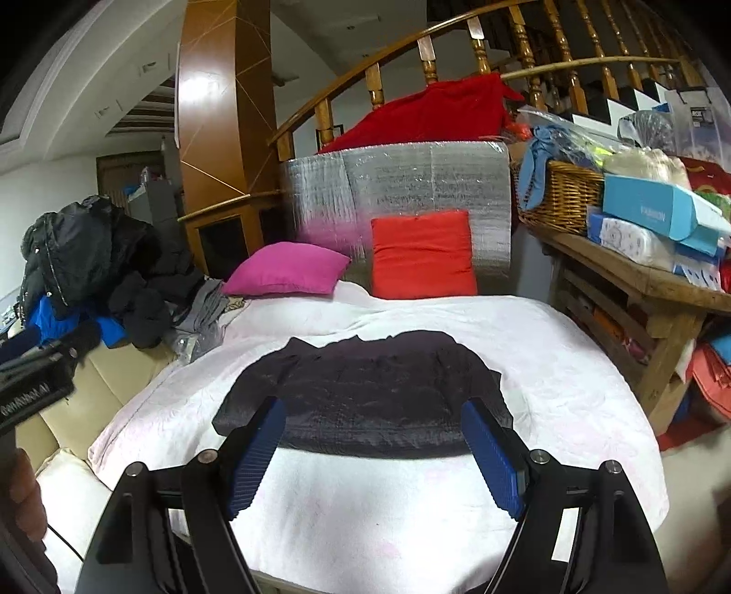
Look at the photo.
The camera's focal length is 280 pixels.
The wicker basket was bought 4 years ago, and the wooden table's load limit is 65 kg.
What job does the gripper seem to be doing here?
Handling or folding a garment

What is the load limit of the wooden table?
The wooden table's load limit is 65 kg.

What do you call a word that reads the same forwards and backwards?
A palindrome

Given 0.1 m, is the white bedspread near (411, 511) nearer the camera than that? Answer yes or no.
no

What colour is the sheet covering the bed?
The sheet on the bed is mostly white.

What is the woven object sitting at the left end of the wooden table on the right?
A wicker basket

